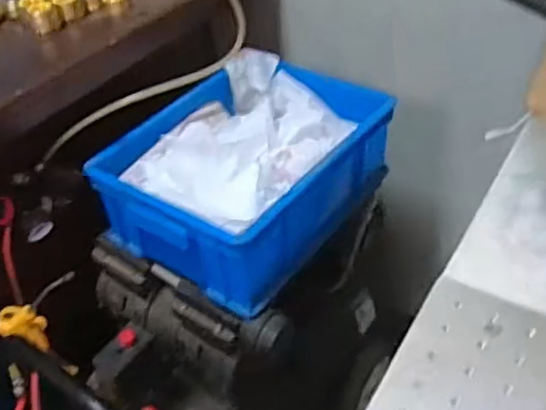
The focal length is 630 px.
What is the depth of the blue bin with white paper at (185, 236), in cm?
84.0
